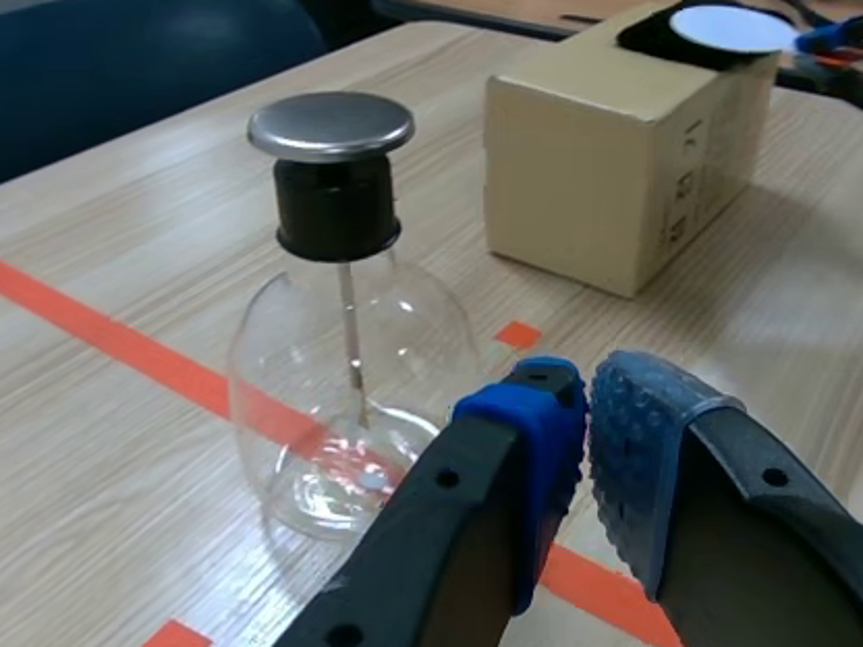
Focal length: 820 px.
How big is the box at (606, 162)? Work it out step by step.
Physical size ≈ 17.2 cm
Endpoints: (568, 279), (659, 5)
Size in pixels = √((659 − 568)² + (279 − 5)²) = 289 px
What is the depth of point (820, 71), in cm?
42.9
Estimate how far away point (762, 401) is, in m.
0.38
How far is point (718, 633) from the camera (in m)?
0.10
